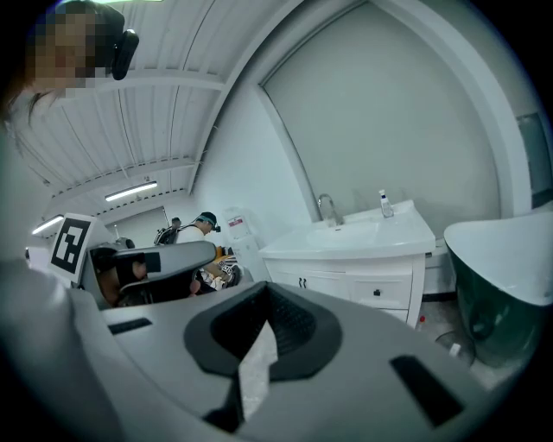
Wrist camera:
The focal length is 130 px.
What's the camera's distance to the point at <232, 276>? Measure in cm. About 144cm
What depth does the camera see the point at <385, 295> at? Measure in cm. About 42cm
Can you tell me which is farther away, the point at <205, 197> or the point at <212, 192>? The point at <205, 197>
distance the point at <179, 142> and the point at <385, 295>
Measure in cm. About 318cm
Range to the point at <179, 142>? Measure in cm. About 185cm
